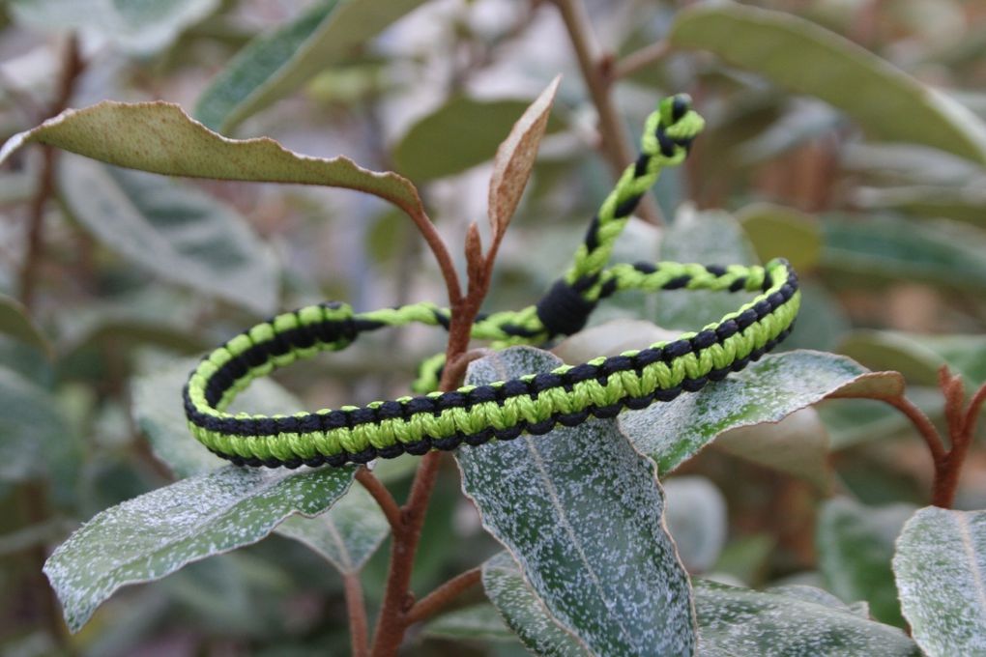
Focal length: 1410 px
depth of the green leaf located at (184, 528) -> Roughly 15.3 cm.
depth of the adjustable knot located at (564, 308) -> Roughly 18.1 cm.
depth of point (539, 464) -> Roughly 15.7 cm.
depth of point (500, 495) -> Roughly 15.3 cm.
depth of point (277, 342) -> Roughly 18.3 cm.
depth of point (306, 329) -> Roughly 18.3 cm.
